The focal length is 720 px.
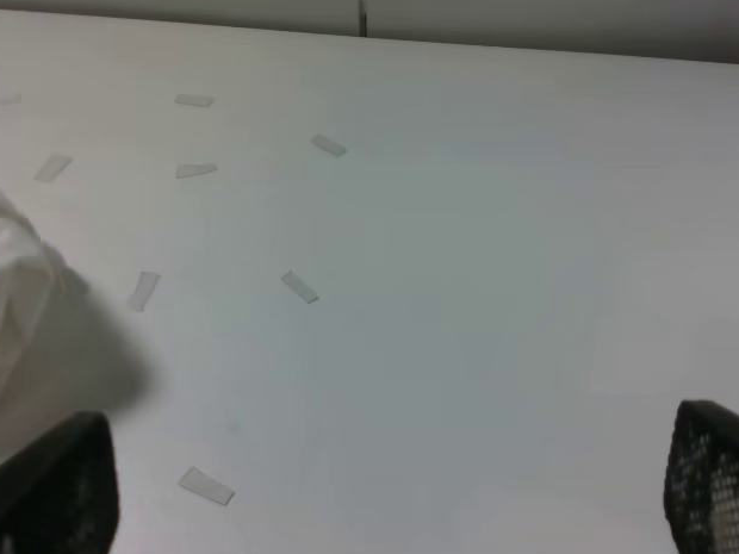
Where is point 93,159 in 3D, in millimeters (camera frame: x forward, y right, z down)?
(554, -212, -91)

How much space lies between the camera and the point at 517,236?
49.3 cm

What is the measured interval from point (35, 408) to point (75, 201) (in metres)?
0.173

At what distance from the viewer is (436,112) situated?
0.589 metres

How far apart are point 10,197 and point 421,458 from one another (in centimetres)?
35.7

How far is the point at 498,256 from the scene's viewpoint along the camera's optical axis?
18.93 inches

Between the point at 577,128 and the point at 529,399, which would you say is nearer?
the point at 529,399

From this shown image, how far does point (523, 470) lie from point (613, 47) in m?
0.434

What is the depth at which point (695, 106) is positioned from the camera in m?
0.588

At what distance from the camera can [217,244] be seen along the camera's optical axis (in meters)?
0.491

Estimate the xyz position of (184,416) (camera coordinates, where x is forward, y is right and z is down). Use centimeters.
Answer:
(40.3, -10.4, 7.8)

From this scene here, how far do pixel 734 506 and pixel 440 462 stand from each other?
0.951ft

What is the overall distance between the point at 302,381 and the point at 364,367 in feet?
0.122

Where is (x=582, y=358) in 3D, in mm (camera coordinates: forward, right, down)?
(426, 125, 48)

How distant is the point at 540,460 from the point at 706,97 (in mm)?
373

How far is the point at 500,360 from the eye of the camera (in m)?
0.425

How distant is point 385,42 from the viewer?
2.166 ft

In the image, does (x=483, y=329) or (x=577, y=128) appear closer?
(x=483, y=329)

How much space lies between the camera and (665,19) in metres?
0.629

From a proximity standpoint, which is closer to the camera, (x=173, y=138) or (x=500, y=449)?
(x=500, y=449)

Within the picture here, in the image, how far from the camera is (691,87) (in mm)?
605
